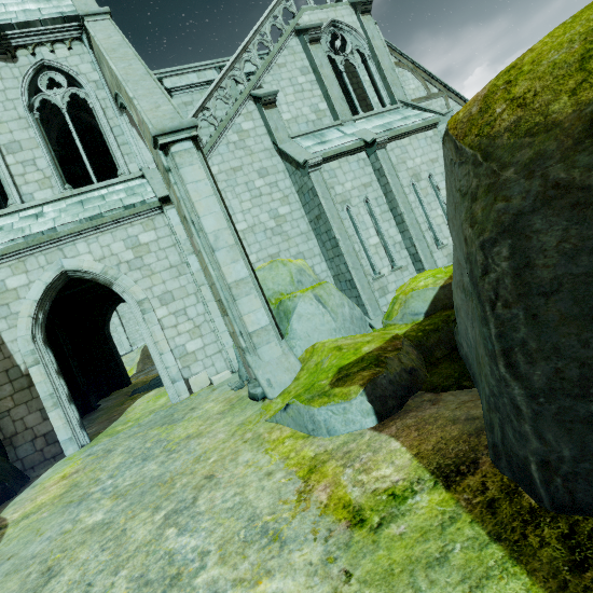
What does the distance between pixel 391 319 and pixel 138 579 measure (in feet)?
21.7

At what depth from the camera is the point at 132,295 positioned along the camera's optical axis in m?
10.0

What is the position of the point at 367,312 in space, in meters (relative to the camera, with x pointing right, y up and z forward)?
(2.51, -0.53, 12.66)

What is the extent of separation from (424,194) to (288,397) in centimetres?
1176

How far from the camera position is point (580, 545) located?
2.14 m

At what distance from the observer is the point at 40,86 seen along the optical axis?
33.8 feet

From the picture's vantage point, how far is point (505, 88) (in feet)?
9.18

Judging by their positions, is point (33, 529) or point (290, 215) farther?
point (290, 215)

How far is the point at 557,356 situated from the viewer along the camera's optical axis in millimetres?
2255

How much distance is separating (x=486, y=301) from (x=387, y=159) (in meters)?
12.5

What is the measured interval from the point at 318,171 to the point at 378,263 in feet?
13.8

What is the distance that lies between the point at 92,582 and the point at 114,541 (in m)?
0.58

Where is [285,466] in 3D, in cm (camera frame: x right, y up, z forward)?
(-15, -203, 424)

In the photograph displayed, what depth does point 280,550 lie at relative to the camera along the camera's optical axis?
298cm

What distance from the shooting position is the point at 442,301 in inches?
305

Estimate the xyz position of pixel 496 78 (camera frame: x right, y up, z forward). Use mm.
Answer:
(1753, 1931, 3056)

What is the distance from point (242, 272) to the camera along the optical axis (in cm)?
702

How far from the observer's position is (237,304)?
273 inches

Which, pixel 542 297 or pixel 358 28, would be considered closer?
pixel 542 297

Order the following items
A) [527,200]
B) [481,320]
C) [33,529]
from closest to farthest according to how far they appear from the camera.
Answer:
[527,200], [481,320], [33,529]

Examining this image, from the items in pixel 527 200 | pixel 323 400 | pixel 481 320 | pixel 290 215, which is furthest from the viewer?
pixel 290 215

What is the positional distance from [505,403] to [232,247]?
217 inches
